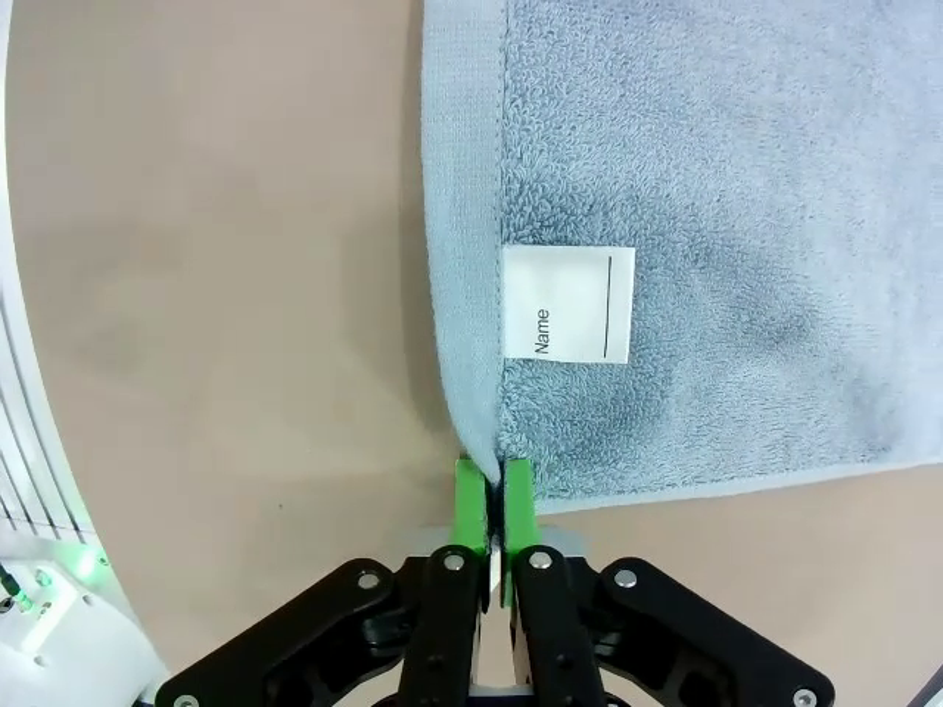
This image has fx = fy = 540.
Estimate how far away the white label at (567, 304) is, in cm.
14.9
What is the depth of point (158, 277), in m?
0.129
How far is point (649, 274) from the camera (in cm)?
13.6
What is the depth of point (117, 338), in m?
0.135
